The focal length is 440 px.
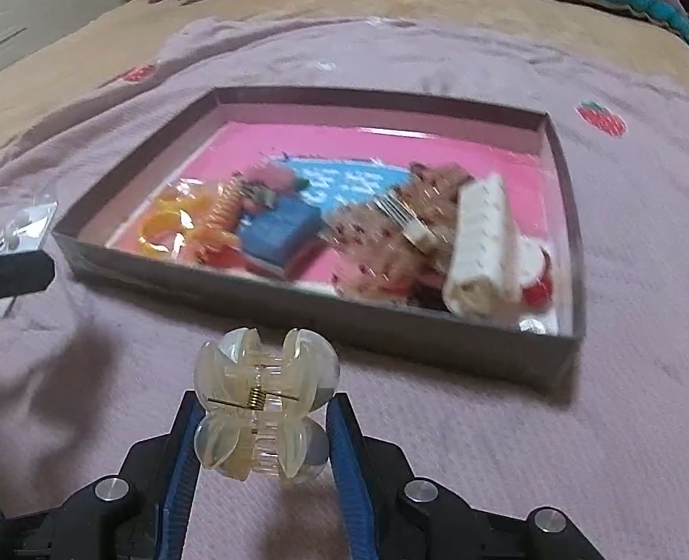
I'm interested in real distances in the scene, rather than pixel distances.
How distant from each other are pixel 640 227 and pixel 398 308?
0.212 m

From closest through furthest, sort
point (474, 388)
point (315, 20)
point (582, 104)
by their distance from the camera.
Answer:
point (474, 388) < point (582, 104) < point (315, 20)

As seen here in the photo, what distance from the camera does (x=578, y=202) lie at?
0.285m

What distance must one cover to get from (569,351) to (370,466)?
127mm

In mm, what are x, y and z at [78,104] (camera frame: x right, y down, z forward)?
(-311, -220, 434)

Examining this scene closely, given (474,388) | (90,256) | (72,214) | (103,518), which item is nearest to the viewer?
(103,518)

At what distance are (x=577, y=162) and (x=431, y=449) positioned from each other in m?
0.270

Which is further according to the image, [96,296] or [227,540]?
[96,296]

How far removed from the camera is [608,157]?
325mm

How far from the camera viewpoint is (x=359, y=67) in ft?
1.520

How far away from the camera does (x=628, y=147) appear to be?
1.111 feet

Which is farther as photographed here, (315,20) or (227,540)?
(315,20)

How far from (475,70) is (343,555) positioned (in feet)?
1.587

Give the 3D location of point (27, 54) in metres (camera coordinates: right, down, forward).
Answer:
(-1.656, -1.285, 1.722)

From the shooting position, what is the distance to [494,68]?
0.462 metres

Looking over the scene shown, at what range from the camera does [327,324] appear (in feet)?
0.672

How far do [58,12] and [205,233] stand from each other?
266.4 cm

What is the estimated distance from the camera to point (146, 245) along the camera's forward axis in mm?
256

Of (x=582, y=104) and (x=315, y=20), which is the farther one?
(x=315, y=20)

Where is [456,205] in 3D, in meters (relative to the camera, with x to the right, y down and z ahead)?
(0.060, -0.039, 0.229)

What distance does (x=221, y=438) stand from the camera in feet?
0.346

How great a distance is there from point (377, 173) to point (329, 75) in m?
0.205

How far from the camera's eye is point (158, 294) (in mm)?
236
